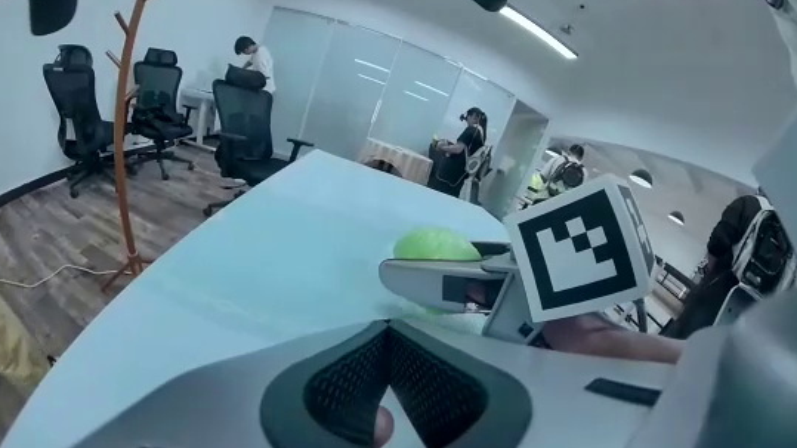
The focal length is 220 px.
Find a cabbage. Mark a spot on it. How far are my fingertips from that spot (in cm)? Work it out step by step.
Where the fingertips would meet: pixel (396, 317), depth ≈ 11.0 cm
Cabbage: pixel (438, 246), depth ≈ 20.5 cm
Forward = object depth - fingertip depth = 20.5 - 11.0 = 9.5 cm
Right of the fingertips ≈ 4.6 cm
Down from the fingertips ≈ -2.4 cm
Total distance = √(forward² + right² + down²) = √(9.5² + 4.6² + (-2.4)²) = 10.8 cm
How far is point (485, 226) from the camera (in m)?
0.71
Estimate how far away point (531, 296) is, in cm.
10.5
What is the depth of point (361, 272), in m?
0.28
